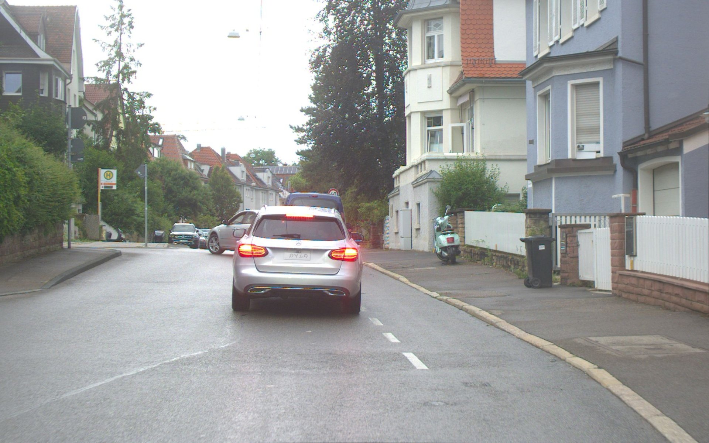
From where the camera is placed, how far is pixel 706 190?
22.8m

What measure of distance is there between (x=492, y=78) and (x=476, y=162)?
107 inches

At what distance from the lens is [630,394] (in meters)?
10.0

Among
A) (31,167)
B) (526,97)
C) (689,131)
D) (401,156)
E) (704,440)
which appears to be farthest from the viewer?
(401,156)

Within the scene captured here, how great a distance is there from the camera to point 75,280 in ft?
77.0

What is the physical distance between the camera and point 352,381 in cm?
1077

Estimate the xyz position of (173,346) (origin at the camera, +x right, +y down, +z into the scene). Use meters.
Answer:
(-1.89, 1.35, 13.36)

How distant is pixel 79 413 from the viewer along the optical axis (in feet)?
29.6

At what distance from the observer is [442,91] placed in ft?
144

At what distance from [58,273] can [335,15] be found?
102ft

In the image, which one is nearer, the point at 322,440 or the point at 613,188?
the point at 322,440

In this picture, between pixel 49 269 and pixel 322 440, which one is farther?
pixel 49 269

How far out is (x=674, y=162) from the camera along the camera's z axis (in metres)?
24.5

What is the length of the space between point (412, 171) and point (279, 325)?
3104 centimetres

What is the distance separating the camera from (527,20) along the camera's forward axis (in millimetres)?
40858

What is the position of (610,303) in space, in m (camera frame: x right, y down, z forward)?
(3.69, 1.22, 18.06)

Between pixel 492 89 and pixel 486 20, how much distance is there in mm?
2243

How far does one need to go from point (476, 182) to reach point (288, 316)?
75.7 ft

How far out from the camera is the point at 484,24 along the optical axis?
4091 centimetres

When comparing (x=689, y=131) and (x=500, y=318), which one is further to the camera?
(x=689, y=131)

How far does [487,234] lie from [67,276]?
12624 millimetres

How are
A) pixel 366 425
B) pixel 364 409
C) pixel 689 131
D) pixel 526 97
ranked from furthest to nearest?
pixel 526 97
pixel 689 131
pixel 364 409
pixel 366 425

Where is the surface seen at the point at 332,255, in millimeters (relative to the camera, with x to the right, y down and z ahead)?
(-255, 492, 16382)
